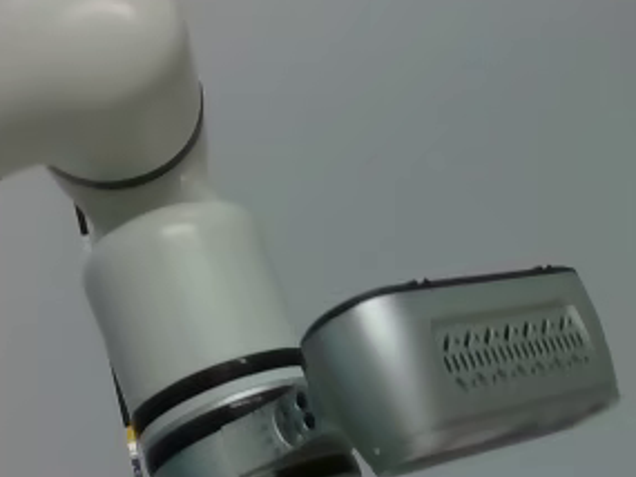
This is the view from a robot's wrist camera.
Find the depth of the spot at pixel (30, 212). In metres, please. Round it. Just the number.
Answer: 0.83
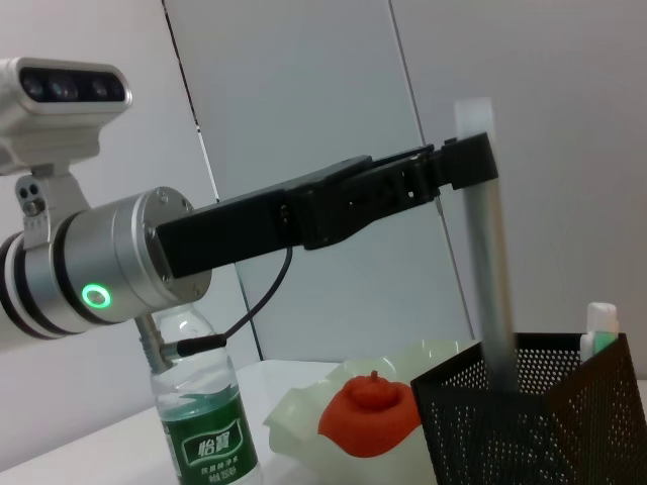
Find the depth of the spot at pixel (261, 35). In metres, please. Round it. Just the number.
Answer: 0.77
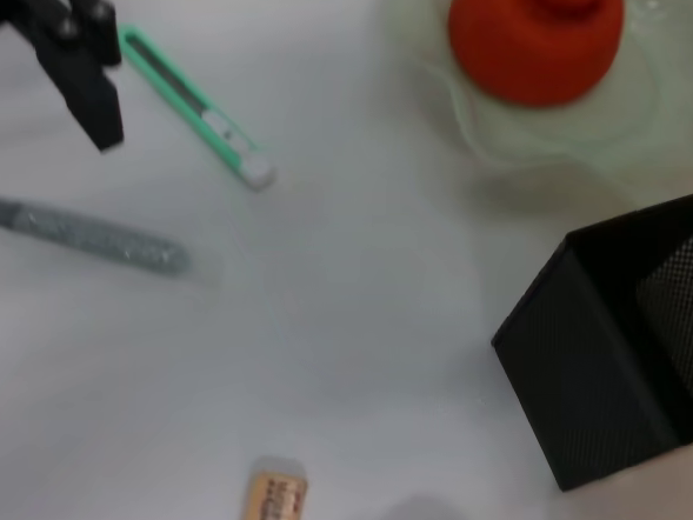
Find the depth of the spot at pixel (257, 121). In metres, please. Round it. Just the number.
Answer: 0.37
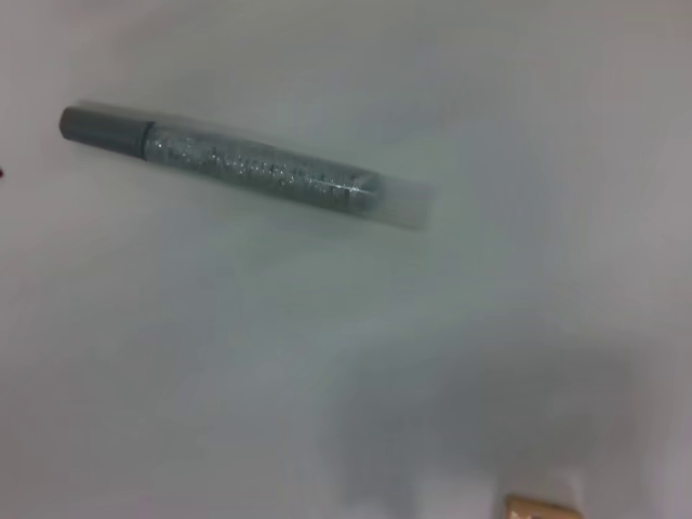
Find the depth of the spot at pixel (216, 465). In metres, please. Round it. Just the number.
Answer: 0.21
